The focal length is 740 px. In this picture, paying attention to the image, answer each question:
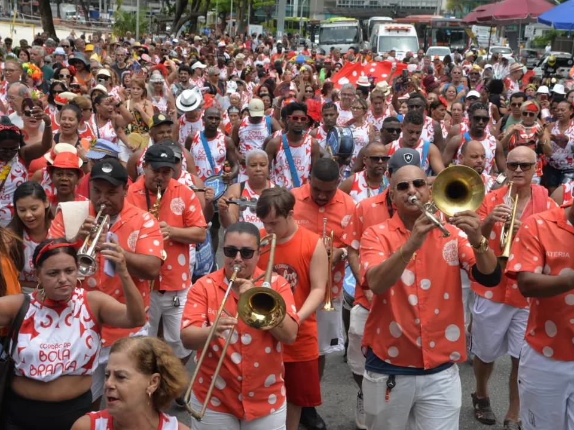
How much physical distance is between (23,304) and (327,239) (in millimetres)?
2641

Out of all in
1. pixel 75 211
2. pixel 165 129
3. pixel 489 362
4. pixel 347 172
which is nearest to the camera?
pixel 75 211

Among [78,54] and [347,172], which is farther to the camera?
[78,54]

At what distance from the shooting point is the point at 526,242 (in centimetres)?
439

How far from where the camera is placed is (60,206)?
4987 mm

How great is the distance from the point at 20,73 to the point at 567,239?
432 inches

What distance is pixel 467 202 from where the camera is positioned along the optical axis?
13.4ft

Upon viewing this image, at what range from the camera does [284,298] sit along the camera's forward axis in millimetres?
4242

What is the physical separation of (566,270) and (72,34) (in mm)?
30830

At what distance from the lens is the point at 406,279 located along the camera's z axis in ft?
14.2

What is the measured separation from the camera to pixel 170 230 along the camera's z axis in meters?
5.80

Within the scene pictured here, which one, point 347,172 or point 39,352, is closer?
point 39,352

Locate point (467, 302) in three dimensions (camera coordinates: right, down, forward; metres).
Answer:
(1.70, 0.83, 6.94)

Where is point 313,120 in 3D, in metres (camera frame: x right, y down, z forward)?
(0.38, -1.36, 10.56)

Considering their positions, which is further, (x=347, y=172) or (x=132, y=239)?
(x=347, y=172)

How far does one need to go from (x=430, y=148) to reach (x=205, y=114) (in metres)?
2.89

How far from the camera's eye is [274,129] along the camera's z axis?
1115cm

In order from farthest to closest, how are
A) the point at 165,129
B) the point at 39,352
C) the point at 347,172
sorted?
the point at 347,172, the point at 165,129, the point at 39,352

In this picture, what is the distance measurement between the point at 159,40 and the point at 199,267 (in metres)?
30.2

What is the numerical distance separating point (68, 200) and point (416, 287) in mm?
3096

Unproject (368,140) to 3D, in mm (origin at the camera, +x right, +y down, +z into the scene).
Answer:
(1175, -1081, 10610)

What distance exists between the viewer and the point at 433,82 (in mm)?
16237

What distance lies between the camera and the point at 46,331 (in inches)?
157
